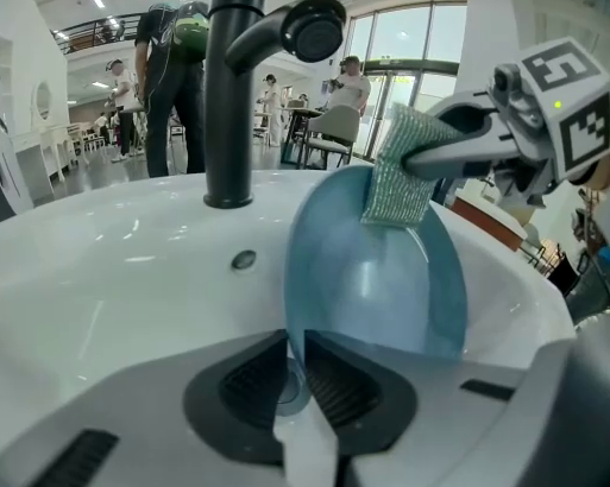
Operator: Which is closer to where the photo was taken from, pixel (155, 146) or pixel (313, 144)?
Options: pixel (155, 146) | pixel (313, 144)
Robot: pixel (155, 146)
Operator: Give me the depth of pixel (388, 99).
Options: 5.61 m | 2.28 m | 3.58 m | 8.81 m
Robot: 3.58 m
Operator: In this image, which is closer: pixel (300, 106) or pixel (385, 89)?
Options: pixel (385, 89) | pixel (300, 106)
Robot: pixel (300, 106)
Operator: Of pixel (351, 92) and pixel (153, 174), which sits deeper in the scene?
Options: pixel (351, 92) | pixel (153, 174)
Robot: pixel (351, 92)
Operator: If I drew a straight line from pixel (388, 99) to pixel (155, 146), how long would it be?
Options: 5.06 m | 2.56 m | 1.29 m
Robot: 5.06 m
